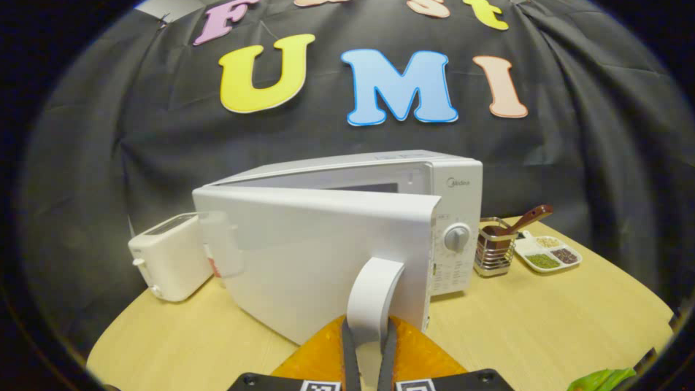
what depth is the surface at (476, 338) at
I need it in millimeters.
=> The depth is 248 mm.
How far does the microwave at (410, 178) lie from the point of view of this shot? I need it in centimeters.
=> Estimated at 30.1 cm.
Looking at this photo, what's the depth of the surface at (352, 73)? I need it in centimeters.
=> 64.9 cm.
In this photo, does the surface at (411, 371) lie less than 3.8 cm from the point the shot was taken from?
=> no
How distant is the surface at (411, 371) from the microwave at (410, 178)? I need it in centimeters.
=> My estimate is 26.5 cm.
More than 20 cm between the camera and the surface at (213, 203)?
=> yes
